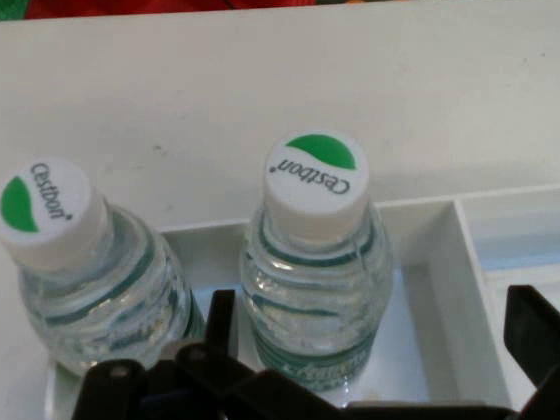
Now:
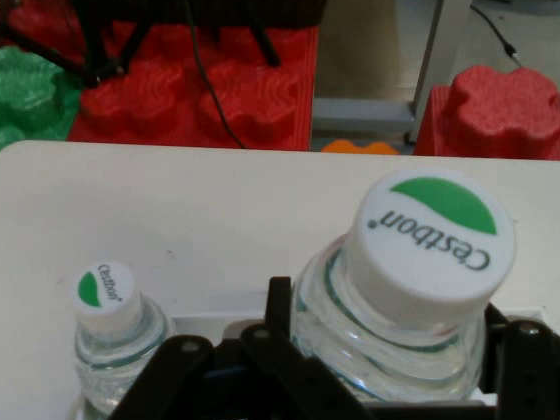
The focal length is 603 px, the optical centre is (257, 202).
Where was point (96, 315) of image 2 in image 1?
[34, 245]
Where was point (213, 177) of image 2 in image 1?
[204, 49]
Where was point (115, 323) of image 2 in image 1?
[68, 254]
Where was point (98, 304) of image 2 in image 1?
[34, 228]
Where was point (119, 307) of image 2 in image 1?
[69, 229]
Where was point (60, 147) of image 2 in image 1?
[7, 28]
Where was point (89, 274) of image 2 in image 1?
[17, 180]
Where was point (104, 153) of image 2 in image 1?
[63, 30]
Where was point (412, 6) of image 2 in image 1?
out of view
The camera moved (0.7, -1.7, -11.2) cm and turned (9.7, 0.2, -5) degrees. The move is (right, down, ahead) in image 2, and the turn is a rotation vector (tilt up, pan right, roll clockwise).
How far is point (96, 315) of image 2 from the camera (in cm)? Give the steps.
In image 1: (34, 245)
Lens distortion: small
Without the rotation = (34, 245) rotated by (-9.7, -0.2, 5) degrees = (19, 329)
Parallax in x = 19 - 96 = -77 px
Pixels from centre = 19 - 257 = -238 px
Depth = (focal length · move right - pixels from centre · move ahead) / parallax = (603 · 0.7 - (-238) · (-11.2)) / (-77) = (422.1 - 2665.6) / (-77) = -2243.5 / (-77) = 29.1 cm
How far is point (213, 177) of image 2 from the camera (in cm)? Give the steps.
In image 1: (204, 49)
Lens distortion: small
Without the rotation = (204, 49) rotated by (-9.7, -0.2, 5) degrees = (212, 150)
Parallax in y = 150 - 177 = -27 px
Pixels from centre = 150 - 202 = -52 px
Depth = (focal length · move down - pixels from centre · move ahead) / parallax = (603 · (-1.7) - (-52) · (-11.2)) / (-27) = (-1025.1 - 582.4) / (-27) = -1607.5 / (-27) = 59.5 cm
